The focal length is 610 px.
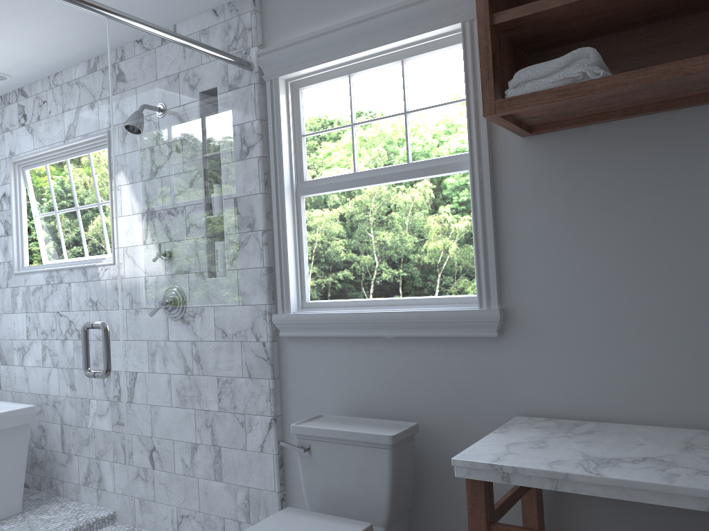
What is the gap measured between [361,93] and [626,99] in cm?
1461

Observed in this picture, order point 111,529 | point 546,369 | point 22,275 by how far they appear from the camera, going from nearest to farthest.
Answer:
1. point 546,369
2. point 111,529
3. point 22,275

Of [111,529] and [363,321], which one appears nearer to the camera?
[363,321]

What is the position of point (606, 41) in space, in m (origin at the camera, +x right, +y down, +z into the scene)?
(0.79, -0.70, 1.92)

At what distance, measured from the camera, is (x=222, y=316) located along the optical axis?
5295 mm

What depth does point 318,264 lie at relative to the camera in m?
15.1

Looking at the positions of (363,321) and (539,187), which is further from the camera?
(363,321)

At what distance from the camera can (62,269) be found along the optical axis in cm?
531

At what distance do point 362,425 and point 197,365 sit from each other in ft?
10.0

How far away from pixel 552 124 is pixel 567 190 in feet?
0.73

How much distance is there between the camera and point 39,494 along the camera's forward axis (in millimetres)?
4679

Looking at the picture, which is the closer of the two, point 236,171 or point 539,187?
point 539,187

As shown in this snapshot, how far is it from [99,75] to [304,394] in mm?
4890

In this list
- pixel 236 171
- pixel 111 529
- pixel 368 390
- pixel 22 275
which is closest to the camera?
pixel 368 390

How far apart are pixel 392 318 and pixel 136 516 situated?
3.29 metres

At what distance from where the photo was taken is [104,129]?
5896mm

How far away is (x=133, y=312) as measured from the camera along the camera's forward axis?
5.10 meters

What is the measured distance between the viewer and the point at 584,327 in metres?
1.98

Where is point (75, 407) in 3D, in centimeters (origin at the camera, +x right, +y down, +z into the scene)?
(-219, 112, 482)

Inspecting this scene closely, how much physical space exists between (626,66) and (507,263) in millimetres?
716

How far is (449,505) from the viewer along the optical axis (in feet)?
7.36

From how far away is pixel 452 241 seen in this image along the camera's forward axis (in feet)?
47.7

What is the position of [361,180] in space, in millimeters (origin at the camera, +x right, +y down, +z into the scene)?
(29, -344, 2488)
